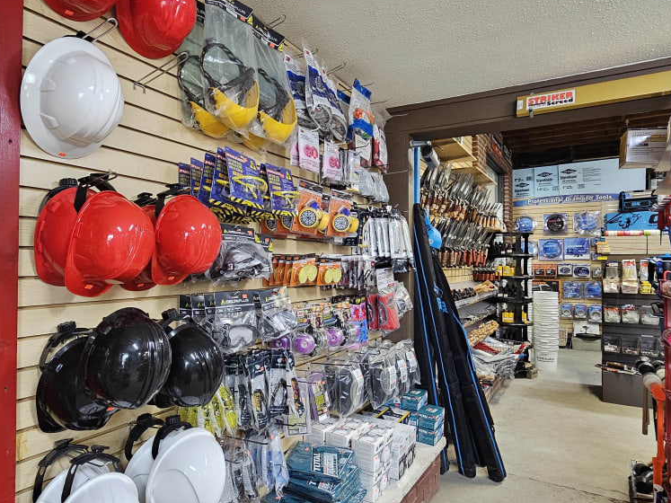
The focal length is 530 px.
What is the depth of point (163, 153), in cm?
153.6
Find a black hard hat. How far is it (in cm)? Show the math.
Position in the image: (126, 358)
Opposite edges: (117, 407), (136, 308)
Apparent size = sqrt((136 - 117)^2 + (407 - 308)^2) = 101 px
True size ≈ 20.4 cm
Distance = focal length * true size / apparent size = 530 * 20.4 / 101 = 107.0 cm
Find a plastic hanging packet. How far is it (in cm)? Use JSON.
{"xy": [229, 62], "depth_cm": 162.4}
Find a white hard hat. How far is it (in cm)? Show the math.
Position in the image: (70, 98)
Opposite edges: (69, 36), (71, 158)
Apparent size = sqrt((71 - 69)^2 + (158 - 36)^2) = 122 px
True size ≈ 27.3 cm
Distance = focal length * true size / apparent size = 530 * 27.3 / 122 = 118.6 cm
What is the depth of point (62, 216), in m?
1.154
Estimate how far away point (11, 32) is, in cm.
115.7
